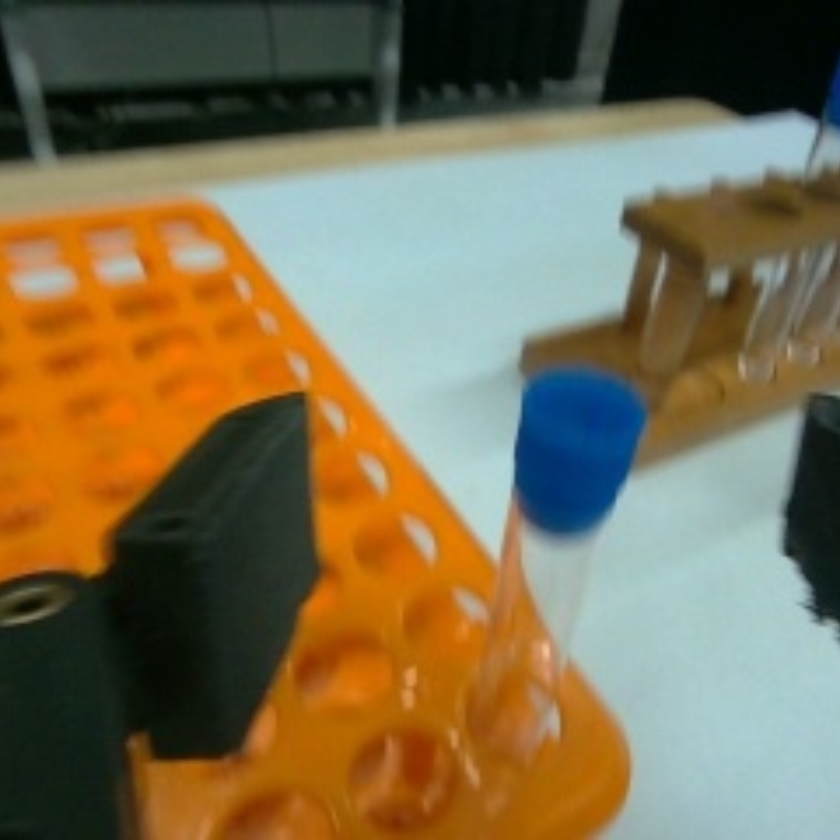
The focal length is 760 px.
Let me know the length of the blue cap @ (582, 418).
roughly 0.021 m

